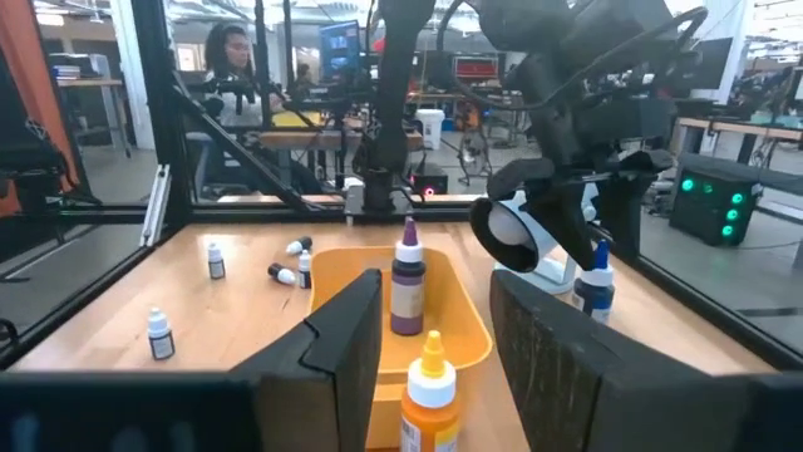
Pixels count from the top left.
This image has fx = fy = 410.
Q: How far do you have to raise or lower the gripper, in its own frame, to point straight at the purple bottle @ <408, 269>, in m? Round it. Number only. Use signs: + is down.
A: +0.13
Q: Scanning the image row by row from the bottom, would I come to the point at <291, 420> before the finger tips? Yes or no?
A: yes
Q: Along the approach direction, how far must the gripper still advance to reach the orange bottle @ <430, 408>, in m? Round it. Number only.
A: 0.08
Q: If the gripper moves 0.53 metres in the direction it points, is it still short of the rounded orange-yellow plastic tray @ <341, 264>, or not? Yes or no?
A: no
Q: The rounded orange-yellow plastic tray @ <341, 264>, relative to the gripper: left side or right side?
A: left
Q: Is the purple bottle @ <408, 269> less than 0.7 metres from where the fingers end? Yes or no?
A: yes
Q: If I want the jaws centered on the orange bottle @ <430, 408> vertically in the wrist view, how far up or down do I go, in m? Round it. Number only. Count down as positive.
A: +0.12
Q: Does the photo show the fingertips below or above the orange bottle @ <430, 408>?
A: above
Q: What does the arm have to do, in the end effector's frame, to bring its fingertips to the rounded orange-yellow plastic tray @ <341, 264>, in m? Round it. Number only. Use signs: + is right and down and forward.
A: (-0.08, +0.14, +0.30)
